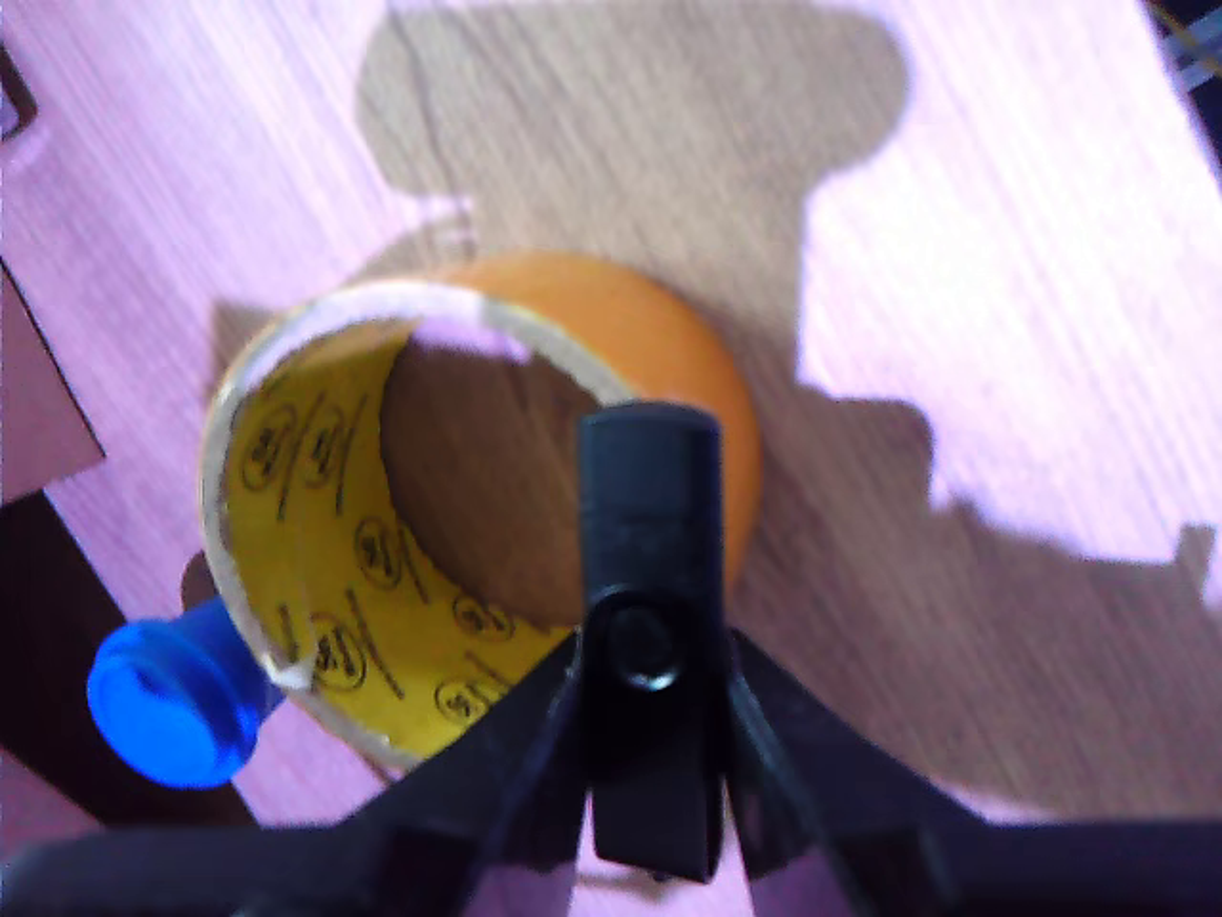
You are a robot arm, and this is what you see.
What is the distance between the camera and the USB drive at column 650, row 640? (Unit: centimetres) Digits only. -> 11.1
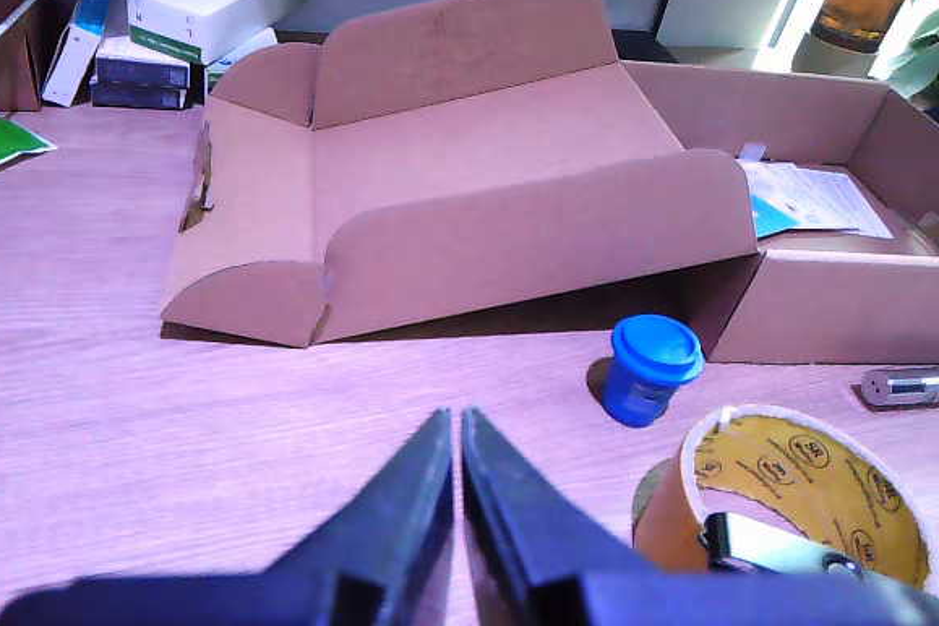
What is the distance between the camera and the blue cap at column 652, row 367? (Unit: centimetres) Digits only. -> 29.5
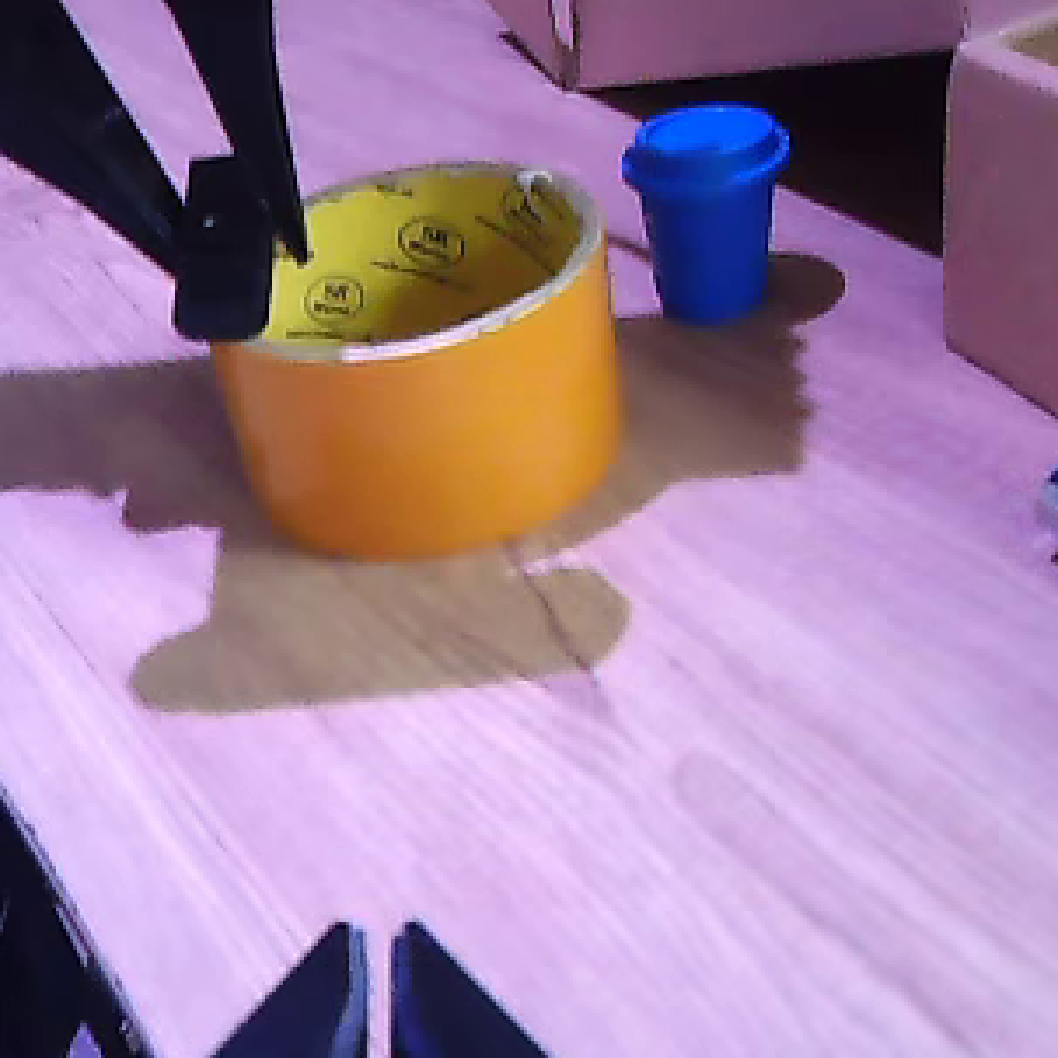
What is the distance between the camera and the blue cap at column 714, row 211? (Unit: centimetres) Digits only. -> 35.6
